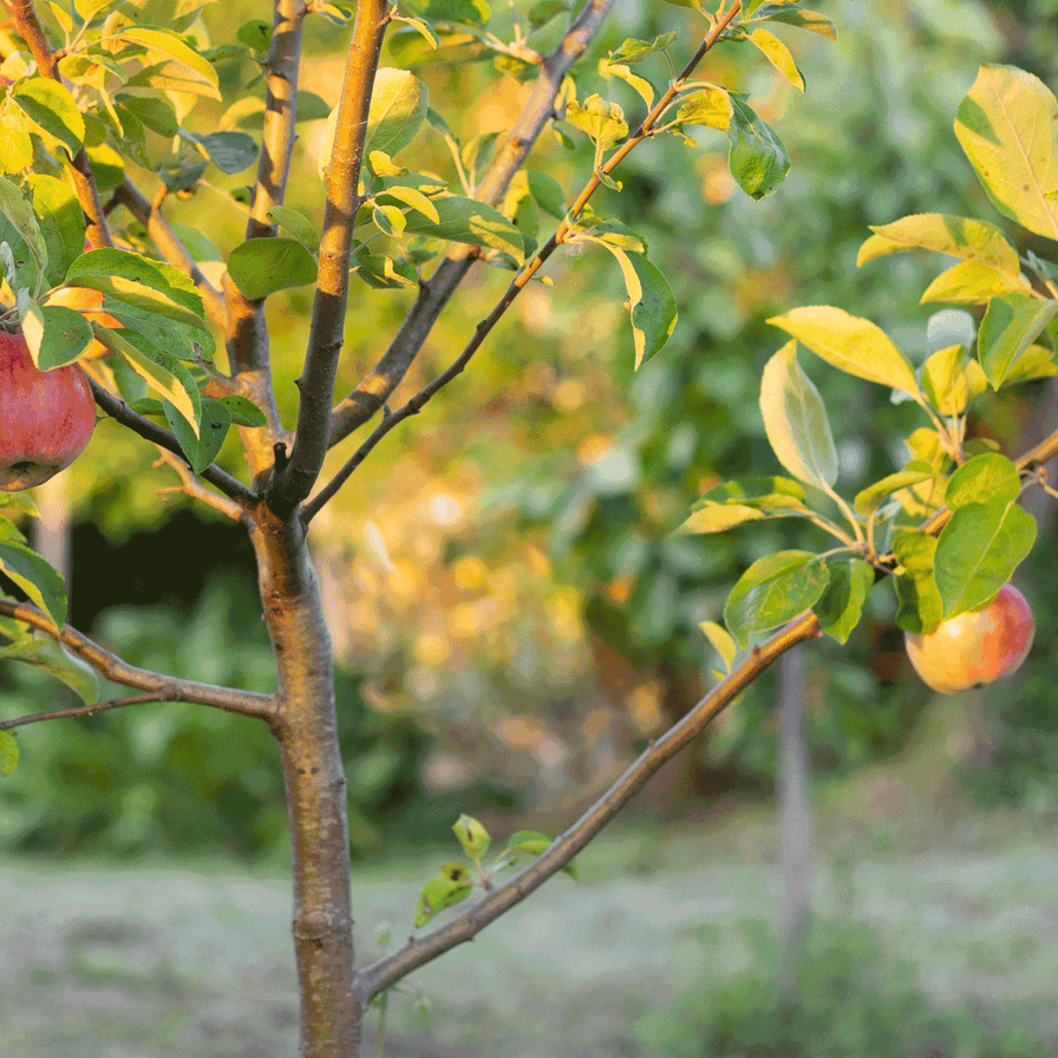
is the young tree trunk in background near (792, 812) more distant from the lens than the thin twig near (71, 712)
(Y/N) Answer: Y.
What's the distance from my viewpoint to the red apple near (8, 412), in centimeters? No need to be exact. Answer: 125 centimeters.
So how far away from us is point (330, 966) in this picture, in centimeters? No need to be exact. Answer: 136 centimeters.
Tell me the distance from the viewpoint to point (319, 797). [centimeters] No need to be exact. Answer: 137 centimeters.
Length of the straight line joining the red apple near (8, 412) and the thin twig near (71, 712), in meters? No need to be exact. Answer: 0.16 meters.
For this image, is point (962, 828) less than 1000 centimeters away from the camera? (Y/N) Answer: Y.
